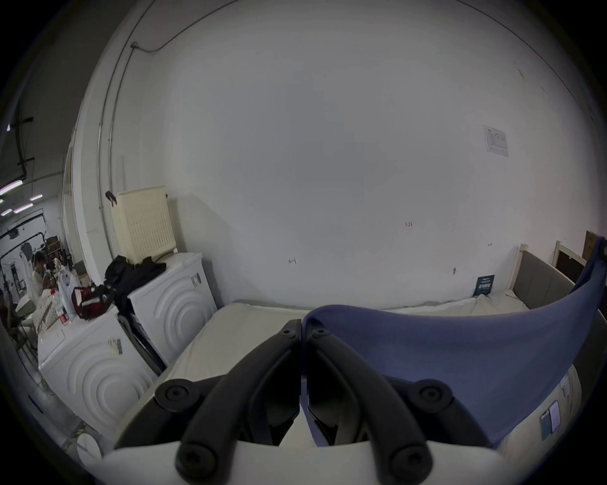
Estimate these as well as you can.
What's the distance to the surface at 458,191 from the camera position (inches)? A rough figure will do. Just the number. 27
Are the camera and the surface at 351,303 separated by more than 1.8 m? no
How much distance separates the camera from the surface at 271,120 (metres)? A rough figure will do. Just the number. 0.82
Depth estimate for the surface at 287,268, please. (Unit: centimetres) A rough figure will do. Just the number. 107
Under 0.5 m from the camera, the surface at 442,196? no
